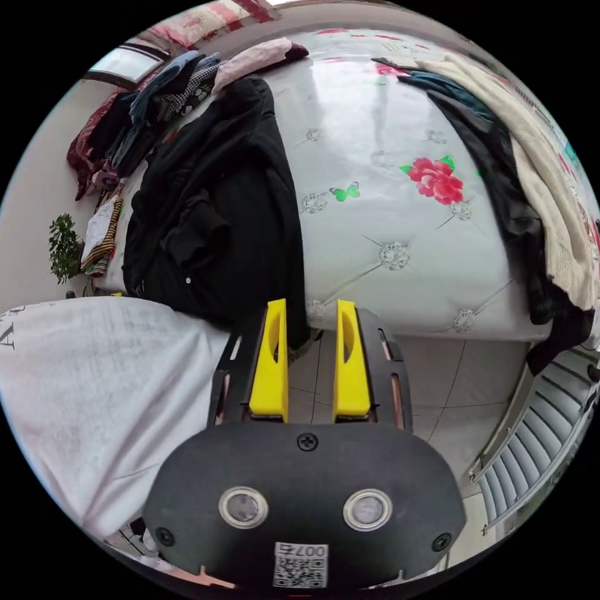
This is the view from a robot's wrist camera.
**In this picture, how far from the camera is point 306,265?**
207mm

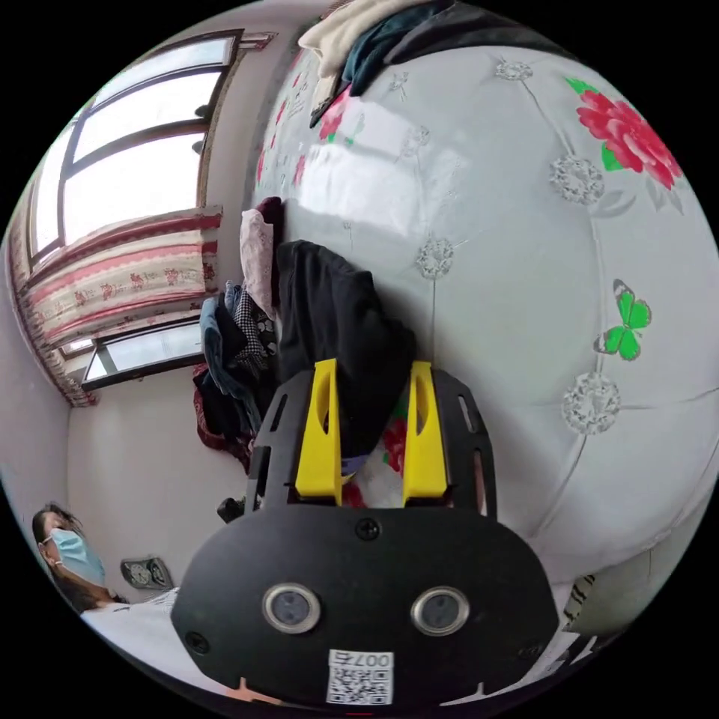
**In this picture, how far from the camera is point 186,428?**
1526mm

